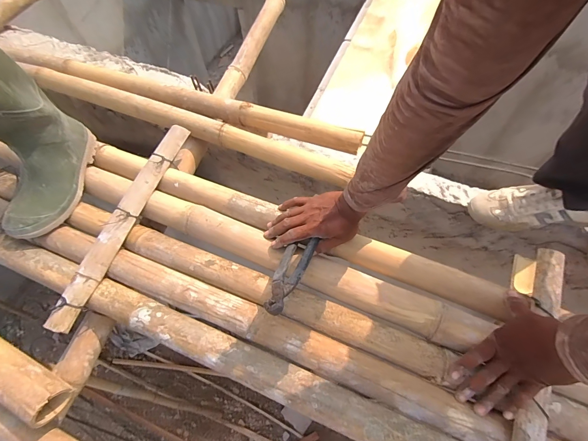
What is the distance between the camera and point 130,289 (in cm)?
54.0

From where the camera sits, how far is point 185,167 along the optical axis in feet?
2.405

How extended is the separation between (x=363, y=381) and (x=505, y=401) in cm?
19.4

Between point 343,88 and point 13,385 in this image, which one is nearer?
point 13,385

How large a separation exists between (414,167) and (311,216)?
19.9 centimetres

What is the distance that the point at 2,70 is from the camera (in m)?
0.472

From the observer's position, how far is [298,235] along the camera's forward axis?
51.2cm

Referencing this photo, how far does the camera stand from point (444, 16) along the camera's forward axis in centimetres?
24.3

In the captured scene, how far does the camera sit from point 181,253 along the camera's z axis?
55.9 cm

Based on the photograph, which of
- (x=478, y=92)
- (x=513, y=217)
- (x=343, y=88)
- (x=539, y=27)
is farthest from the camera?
(x=343, y=88)

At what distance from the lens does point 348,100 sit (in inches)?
70.02

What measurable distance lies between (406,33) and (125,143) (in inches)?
78.52

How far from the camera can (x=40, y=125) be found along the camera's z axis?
1.761 ft

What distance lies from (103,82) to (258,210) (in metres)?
0.585

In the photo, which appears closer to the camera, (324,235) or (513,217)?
(324,235)

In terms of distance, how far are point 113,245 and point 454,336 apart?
0.609m

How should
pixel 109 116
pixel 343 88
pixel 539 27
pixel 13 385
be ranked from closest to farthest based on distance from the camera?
pixel 539 27, pixel 13 385, pixel 109 116, pixel 343 88

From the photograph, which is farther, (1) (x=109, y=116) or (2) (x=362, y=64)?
(2) (x=362, y=64)

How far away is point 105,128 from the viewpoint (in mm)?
1042

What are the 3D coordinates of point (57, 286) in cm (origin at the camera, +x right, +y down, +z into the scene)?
(-42.8, 11.9, 53.8)

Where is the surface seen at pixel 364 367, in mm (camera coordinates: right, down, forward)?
(108, 226, 456)

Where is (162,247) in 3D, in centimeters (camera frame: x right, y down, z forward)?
(-25.1, 5.2, 56.7)

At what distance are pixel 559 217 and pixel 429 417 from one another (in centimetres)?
50.6
